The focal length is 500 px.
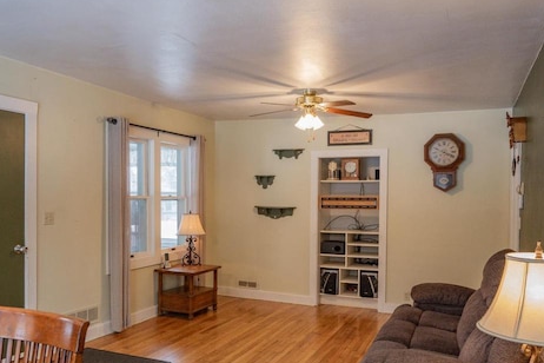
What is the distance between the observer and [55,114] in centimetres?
438

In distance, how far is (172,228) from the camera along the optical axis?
6280mm

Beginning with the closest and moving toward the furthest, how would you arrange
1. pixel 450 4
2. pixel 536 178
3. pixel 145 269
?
1. pixel 450 4
2. pixel 536 178
3. pixel 145 269

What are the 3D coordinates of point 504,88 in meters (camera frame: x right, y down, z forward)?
(2.19, -0.87, 4.83)

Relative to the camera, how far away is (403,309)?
4.18m

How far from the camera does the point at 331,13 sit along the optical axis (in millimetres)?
2885

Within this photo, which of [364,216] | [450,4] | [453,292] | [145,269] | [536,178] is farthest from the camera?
[364,216]

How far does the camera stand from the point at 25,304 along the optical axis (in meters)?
4.02

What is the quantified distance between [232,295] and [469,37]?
4.75 meters

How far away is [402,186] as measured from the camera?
615cm

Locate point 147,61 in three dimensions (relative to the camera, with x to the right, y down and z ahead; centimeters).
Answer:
(-97, -93, 389)

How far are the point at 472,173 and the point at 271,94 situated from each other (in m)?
2.59

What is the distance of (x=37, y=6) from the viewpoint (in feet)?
9.07

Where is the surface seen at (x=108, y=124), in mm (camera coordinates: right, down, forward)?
(-1632, -569, 4961)

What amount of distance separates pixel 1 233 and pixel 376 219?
438 cm

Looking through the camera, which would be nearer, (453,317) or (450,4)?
(450,4)

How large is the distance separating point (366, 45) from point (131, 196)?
10.3 ft

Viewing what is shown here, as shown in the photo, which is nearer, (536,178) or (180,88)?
(536,178)

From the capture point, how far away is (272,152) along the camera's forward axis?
6.79 metres

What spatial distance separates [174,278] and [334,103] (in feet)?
9.35

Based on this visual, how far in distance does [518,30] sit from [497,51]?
1.49 ft

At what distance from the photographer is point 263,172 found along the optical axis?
22.5 ft

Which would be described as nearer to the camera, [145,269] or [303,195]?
[145,269]
